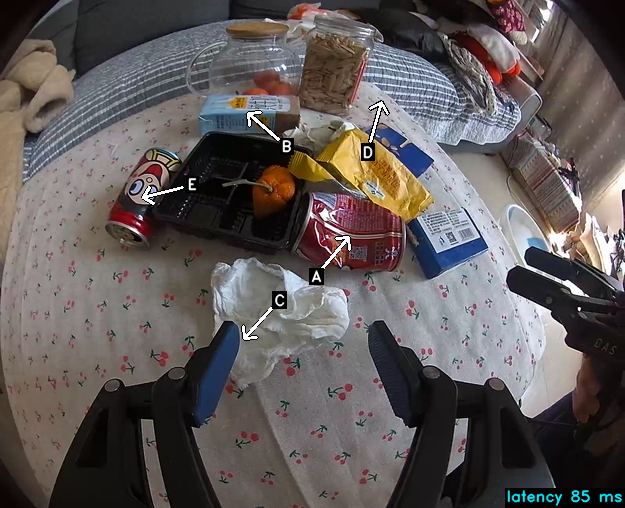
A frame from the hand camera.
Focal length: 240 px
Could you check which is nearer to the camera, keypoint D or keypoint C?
keypoint C
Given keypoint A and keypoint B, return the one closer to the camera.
keypoint A
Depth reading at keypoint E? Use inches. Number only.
6.1
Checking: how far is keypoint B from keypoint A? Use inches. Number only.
7.0
